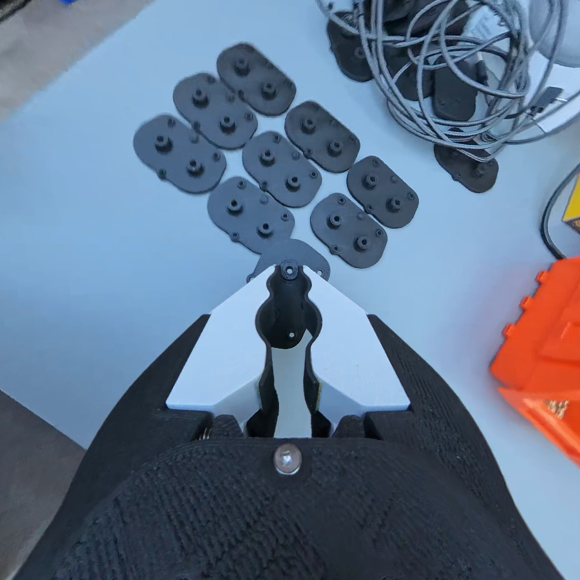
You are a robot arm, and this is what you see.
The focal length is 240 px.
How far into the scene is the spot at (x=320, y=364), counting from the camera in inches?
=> 3 inches
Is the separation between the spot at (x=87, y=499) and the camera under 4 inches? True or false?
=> true
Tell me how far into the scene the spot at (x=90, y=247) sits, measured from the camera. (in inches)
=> 7 inches
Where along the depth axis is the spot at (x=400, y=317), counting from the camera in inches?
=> 8 inches
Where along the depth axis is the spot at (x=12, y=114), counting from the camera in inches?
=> 7 inches
